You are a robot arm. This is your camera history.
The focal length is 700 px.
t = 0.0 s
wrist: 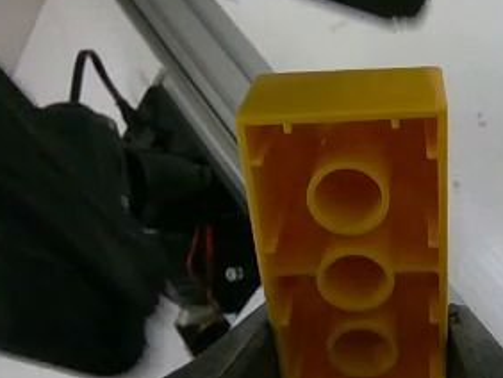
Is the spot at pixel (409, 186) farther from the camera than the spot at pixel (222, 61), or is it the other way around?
the spot at pixel (222, 61)

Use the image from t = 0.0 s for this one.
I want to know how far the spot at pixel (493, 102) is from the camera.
38.7 cm

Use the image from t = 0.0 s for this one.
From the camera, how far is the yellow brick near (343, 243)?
11.4 cm

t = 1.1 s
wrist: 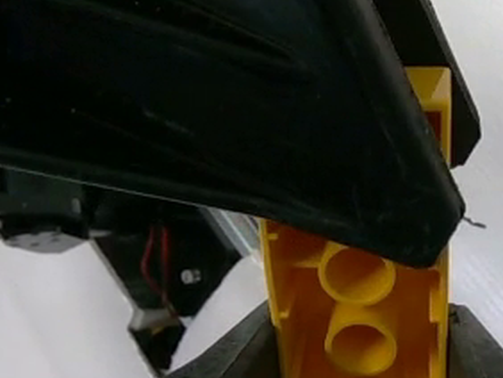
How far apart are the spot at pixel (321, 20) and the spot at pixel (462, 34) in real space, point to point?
32.8 cm

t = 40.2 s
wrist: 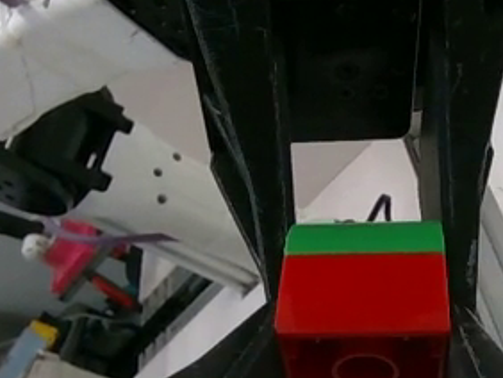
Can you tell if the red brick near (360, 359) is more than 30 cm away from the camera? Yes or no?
no

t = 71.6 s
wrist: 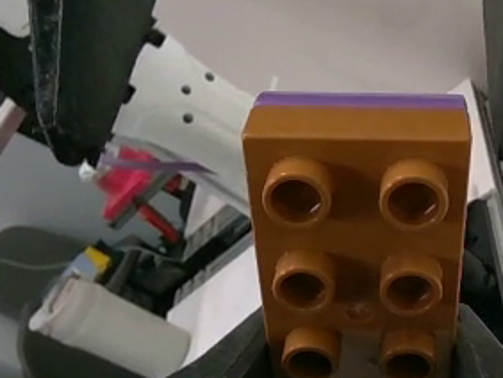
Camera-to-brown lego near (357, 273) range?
10.4 cm

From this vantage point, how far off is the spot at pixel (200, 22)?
78.3 cm

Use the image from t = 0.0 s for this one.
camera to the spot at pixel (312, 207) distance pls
10.8 cm

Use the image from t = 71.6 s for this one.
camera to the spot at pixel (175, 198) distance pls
152.1 cm

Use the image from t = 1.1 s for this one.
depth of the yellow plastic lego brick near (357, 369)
13.1 cm

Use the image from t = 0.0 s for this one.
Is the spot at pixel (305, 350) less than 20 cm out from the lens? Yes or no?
yes

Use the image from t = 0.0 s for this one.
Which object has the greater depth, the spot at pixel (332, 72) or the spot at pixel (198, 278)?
the spot at pixel (198, 278)

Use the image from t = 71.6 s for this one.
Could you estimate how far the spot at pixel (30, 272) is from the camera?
280.5 cm

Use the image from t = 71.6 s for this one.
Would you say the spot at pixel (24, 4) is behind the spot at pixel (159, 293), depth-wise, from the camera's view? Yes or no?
no

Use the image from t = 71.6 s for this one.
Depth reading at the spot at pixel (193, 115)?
48.7 cm

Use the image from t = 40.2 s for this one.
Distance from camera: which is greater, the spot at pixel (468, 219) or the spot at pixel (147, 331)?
the spot at pixel (147, 331)

